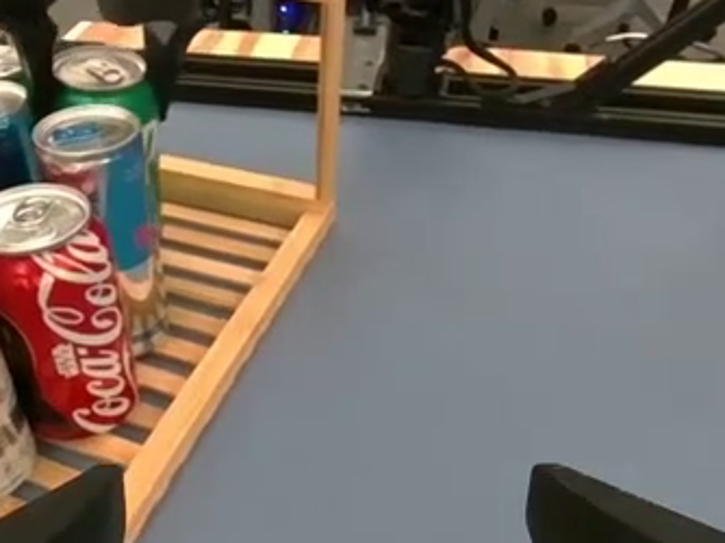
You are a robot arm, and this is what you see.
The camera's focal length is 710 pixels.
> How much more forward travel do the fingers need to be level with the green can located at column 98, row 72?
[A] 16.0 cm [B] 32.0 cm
B
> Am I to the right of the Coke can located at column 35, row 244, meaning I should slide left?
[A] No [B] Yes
B
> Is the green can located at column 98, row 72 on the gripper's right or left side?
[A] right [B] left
B
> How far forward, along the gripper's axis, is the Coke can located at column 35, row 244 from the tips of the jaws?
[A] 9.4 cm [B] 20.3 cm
B
